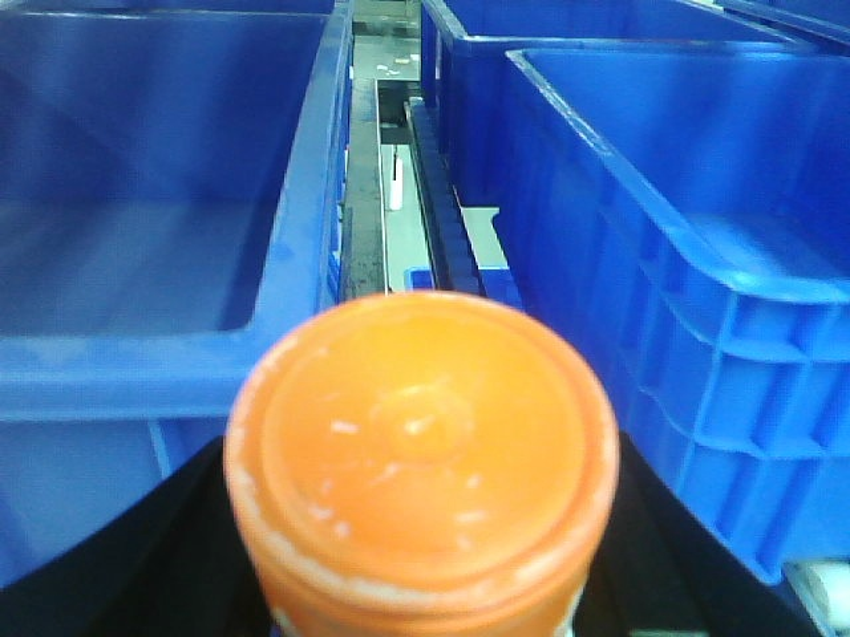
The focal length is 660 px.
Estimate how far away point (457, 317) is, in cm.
9.7
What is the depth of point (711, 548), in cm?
8.1
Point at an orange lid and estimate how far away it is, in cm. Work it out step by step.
Location: (421, 430)
Opposite edges: (225, 463), (618, 463)
Span in the image = 618 − 225 = 393 px
True span ≈ 4.9 cm
Depth = focal length × true span / span in the image = 660 × 4.9 / 393 = 8.2 cm
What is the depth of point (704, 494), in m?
0.283
